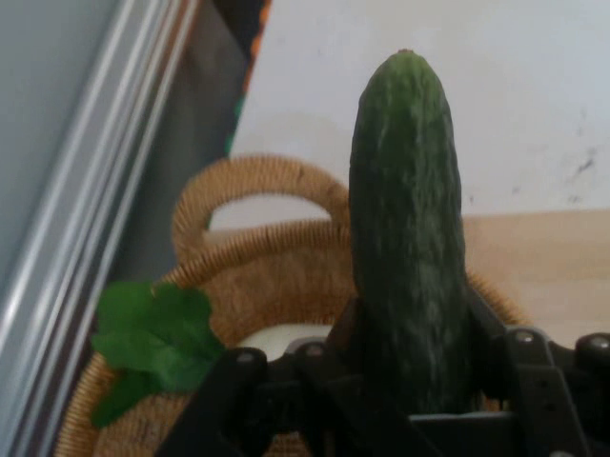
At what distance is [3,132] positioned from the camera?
0.496 m

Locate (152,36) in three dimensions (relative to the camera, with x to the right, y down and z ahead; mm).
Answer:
(-155, -194, 589)

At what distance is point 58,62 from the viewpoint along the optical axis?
54.6 cm

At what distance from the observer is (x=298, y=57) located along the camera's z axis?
490 millimetres

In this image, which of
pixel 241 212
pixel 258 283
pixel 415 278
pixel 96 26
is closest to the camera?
pixel 415 278

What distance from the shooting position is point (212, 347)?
30.9 centimetres

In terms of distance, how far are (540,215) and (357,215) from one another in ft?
0.812

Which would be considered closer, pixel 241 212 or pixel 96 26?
pixel 241 212

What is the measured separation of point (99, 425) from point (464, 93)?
1.077 feet

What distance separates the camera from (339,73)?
0.470m

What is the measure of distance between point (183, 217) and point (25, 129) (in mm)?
296

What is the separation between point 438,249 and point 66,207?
44.0 centimetres

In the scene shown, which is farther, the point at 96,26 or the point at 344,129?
the point at 96,26

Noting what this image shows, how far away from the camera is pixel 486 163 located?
1.319 ft

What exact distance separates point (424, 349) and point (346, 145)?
0.300 metres

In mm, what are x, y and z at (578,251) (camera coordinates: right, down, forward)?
(166, 15, 355)

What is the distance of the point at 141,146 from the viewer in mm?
577

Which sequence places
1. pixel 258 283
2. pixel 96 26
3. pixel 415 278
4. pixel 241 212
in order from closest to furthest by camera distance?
pixel 415 278, pixel 258 283, pixel 241 212, pixel 96 26

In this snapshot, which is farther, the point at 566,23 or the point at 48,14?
the point at 48,14

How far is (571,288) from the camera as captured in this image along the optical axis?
348 mm

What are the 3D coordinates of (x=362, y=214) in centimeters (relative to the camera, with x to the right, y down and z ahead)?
(1.6, -0.4, 16.3)

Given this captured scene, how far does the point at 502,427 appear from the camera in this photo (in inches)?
4.29

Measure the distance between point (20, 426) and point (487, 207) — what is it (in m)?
0.383
